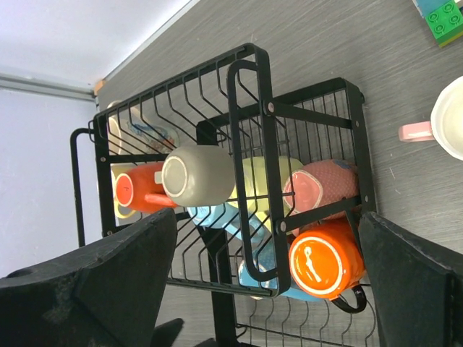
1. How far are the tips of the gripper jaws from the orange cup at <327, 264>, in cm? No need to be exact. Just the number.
24
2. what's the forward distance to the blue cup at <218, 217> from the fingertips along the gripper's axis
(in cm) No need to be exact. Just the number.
16
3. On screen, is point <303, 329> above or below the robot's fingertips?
below
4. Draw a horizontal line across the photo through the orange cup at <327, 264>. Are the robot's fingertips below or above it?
above
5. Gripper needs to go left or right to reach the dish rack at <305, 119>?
right
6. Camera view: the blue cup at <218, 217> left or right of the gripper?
left
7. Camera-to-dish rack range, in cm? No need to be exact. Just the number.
29
